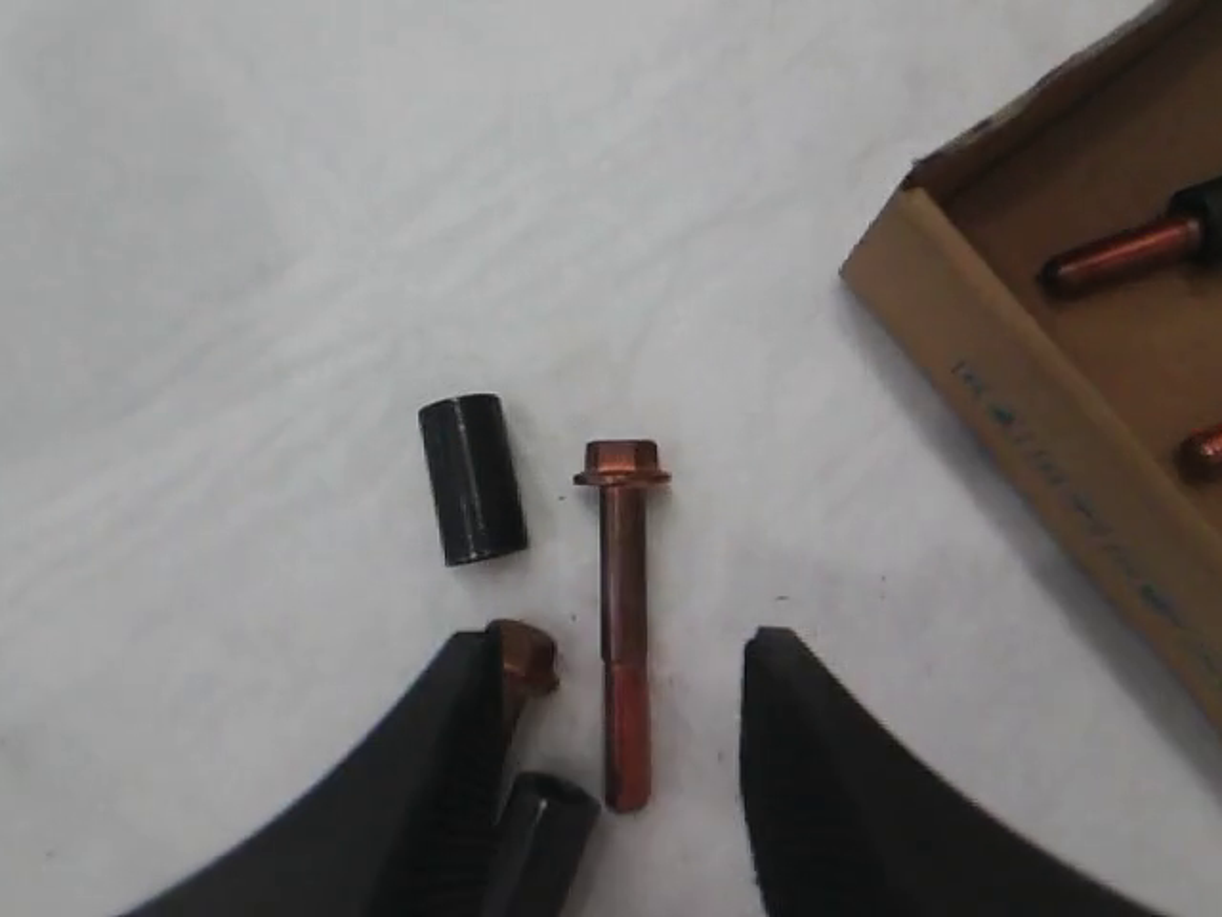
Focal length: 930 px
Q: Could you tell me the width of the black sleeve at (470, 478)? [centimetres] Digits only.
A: 1.7
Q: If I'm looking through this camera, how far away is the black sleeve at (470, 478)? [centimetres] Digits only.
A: 19.1
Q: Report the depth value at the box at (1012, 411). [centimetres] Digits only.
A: 17.1
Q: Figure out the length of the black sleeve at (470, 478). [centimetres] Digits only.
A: 3.4
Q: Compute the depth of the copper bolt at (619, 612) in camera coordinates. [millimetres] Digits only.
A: 193
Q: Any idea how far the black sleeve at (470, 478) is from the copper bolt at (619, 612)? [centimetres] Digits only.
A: 4.1
